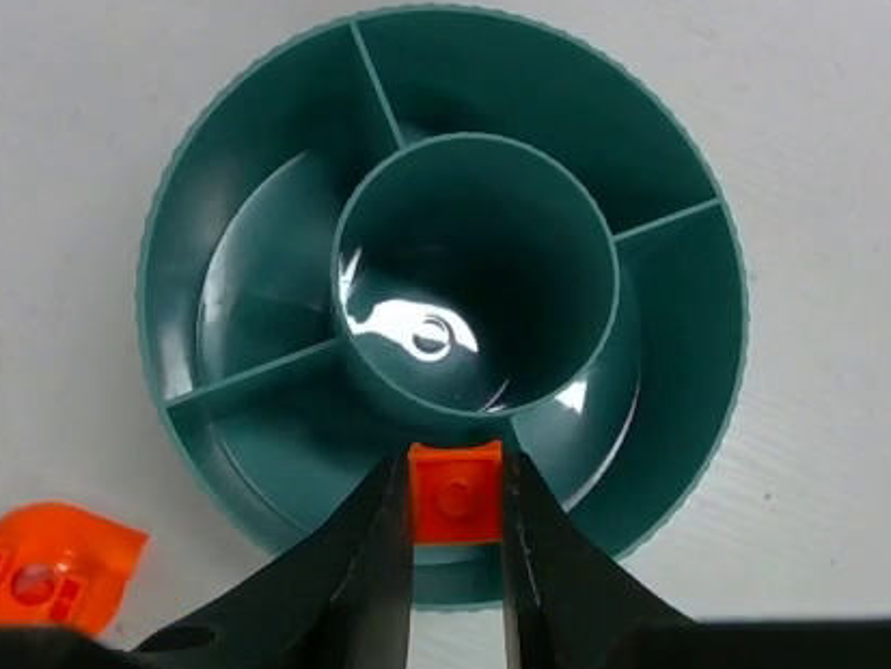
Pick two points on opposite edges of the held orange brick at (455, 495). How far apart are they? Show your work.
Physical size ≈ 1.6 cm
Opposite edges: (455, 449), (455, 544)
Apparent size = 544 - 449 = 95 px
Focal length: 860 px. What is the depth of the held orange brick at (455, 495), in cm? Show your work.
Distance from the camera = focal length · physical size / apparent size = 860 · 1.6 / 95 = 14.5 cm
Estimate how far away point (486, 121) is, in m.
0.254
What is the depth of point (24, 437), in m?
0.270
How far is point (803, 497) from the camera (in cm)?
31.8
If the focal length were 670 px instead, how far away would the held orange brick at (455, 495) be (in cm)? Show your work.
Distance from the camera = focal length · physical size / apparent size = 670 · 1.6 / 95 = 11.3 cm
